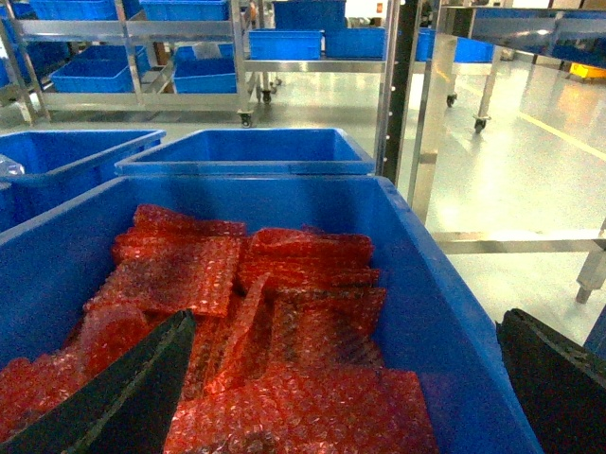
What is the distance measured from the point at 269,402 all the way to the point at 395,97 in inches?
24.89

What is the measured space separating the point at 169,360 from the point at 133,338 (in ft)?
0.803

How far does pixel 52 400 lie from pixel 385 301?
27.9cm

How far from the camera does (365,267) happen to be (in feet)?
1.395

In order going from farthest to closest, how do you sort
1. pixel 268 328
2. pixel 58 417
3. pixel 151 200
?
pixel 151 200, pixel 268 328, pixel 58 417

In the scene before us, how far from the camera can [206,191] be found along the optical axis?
0.491m

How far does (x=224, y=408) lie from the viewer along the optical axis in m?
0.232

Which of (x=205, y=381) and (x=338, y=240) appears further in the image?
(x=338, y=240)

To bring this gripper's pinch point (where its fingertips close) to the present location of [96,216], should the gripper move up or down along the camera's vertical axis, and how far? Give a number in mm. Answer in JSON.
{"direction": "up", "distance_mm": 42}

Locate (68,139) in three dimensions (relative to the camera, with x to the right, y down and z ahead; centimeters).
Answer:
(-58.2, -22.8, 91.6)

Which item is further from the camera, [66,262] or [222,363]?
[66,262]

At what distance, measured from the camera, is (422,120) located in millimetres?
725

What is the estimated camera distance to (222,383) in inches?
10.09

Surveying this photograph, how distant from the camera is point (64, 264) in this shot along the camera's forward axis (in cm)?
35.8

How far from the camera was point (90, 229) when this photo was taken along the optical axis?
1.310 feet

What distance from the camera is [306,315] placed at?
377mm

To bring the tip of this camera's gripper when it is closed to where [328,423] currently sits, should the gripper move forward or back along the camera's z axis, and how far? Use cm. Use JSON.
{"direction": "forward", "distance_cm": 11.4}

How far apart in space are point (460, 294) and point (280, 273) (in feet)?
0.680

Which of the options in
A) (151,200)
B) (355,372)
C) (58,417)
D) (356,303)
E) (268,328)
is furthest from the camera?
(151,200)

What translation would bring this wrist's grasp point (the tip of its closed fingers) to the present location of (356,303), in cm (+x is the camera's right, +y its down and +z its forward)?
(3.9, 4.9, 29.5)

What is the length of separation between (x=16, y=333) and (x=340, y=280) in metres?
0.284

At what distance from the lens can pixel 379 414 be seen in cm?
22.6

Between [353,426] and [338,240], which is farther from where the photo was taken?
[338,240]

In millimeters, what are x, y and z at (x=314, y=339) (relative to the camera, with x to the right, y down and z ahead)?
(4, 94, 340)

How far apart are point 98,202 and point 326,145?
62.1 centimetres

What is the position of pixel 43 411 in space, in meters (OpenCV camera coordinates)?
(-0.158, 0.106, 0.225)

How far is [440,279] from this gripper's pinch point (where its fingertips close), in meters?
0.160
